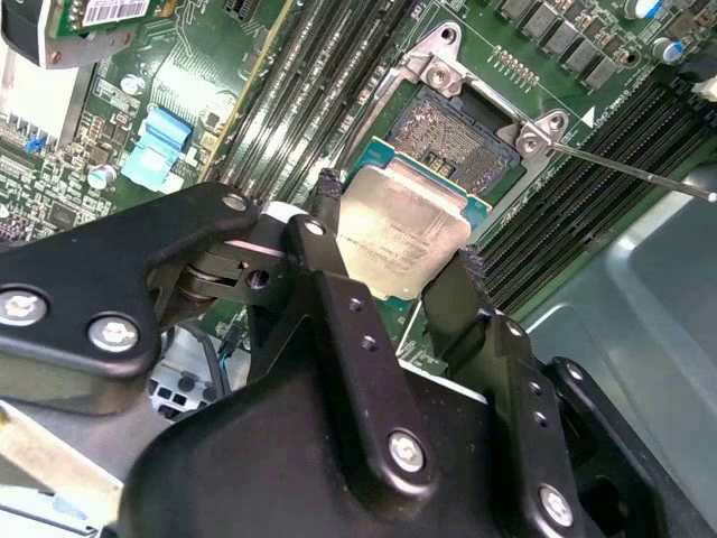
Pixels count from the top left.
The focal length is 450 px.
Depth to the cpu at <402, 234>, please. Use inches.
roughly 5.7 in

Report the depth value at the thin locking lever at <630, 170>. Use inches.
roughly 5.4 in

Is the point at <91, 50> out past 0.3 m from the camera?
no

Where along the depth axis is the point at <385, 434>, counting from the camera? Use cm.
roughly 6.2 cm

